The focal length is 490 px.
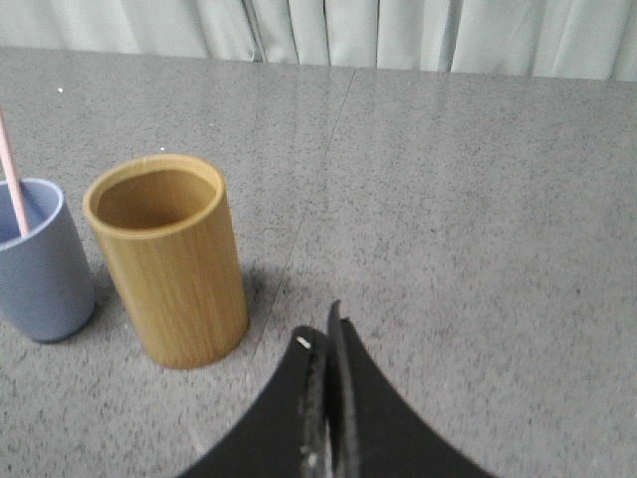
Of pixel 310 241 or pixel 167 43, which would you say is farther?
pixel 167 43

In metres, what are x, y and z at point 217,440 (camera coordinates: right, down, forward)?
(-0.061, 0.133, 0.308)

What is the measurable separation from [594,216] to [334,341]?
1.461 feet

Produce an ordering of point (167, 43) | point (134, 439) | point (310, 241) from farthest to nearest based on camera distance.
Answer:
point (167, 43), point (310, 241), point (134, 439)

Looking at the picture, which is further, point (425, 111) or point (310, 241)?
point (425, 111)

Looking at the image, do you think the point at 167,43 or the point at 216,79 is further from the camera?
the point at 167,43

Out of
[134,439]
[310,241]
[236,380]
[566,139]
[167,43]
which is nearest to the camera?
[134,439]

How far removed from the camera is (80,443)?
1.014 ft

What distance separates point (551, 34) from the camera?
0.666 meters

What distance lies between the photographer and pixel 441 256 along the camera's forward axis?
16.87 inches

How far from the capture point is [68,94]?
699 millimetres

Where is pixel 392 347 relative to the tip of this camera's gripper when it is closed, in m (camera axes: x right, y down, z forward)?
(0.053, 0.055, 0.242)

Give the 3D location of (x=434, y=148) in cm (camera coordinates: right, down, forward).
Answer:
(13.7, -9.0, 56.5)

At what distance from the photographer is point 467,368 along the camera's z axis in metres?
0.343

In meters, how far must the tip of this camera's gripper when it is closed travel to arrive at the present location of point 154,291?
0.202

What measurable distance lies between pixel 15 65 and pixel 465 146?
70.0cm

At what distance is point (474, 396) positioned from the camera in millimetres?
327

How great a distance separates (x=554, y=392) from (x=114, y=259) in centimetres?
29.2

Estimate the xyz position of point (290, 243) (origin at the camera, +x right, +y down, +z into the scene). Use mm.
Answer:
(-23, 15, 447)

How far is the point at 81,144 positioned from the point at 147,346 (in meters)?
0.351

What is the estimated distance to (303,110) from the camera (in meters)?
0.645

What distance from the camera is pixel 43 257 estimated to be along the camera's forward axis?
1.035ft

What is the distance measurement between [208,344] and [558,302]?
268mm

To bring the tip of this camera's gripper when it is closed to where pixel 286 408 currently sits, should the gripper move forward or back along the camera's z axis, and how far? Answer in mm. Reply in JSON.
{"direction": "back", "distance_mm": 39}

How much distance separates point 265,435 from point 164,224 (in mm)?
298

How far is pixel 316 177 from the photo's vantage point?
1.726 ft

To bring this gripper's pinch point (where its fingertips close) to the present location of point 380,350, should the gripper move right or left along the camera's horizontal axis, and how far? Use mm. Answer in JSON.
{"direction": "right", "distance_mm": 44}
